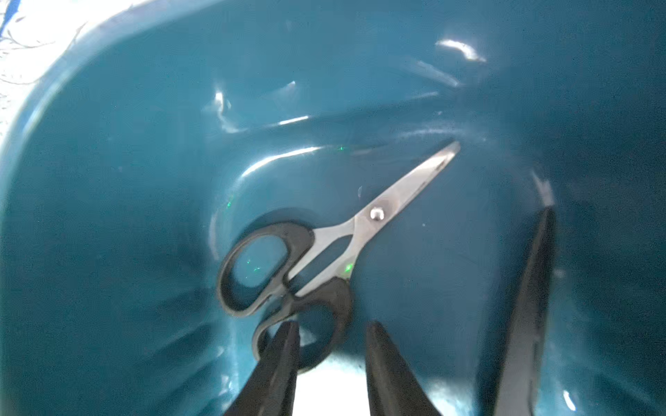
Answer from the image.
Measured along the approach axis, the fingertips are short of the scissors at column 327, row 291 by 1.6cm.
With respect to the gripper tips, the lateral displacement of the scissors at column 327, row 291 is 0.2cm left.
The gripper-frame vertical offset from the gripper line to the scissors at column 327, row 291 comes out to 0.7cm up.
